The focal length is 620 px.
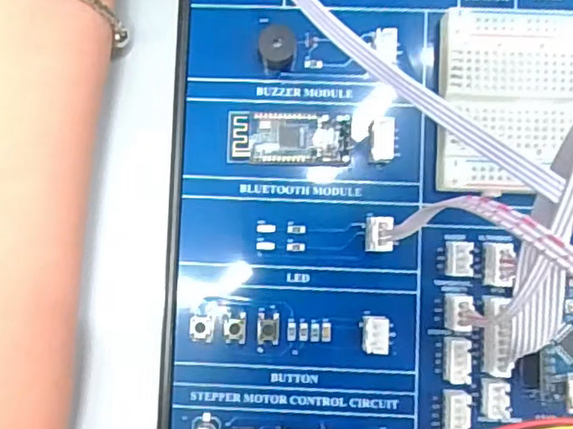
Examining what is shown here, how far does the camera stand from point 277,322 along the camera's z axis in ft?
0.627

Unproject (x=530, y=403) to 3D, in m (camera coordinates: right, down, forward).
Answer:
(0.070, 0.055, 0.181)

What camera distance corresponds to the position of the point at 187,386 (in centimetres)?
19.0

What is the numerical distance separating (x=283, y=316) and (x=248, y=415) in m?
0.032

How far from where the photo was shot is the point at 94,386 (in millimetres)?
226

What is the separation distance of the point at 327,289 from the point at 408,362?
3.3 centimetres

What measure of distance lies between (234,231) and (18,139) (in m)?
0.070

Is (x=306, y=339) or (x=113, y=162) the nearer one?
(x=306, y=339)

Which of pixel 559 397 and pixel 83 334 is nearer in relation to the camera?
pixel 559 397

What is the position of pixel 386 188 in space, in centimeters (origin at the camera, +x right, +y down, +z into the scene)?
(3.1, -0.8, 19.4)

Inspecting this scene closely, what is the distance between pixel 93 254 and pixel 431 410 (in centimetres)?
13.0

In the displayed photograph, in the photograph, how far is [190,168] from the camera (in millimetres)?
193

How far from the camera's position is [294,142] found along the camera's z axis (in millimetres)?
190

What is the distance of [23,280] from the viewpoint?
0.586ft

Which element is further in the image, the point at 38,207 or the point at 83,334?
the point at 83,334

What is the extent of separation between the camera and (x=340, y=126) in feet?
0.624

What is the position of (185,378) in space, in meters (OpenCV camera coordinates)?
(-0.031, 0.051, 0.190)

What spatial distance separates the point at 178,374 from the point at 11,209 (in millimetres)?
71

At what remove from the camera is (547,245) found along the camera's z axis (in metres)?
0.113

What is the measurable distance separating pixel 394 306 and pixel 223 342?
2.13 inches

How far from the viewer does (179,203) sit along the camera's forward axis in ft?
0.630
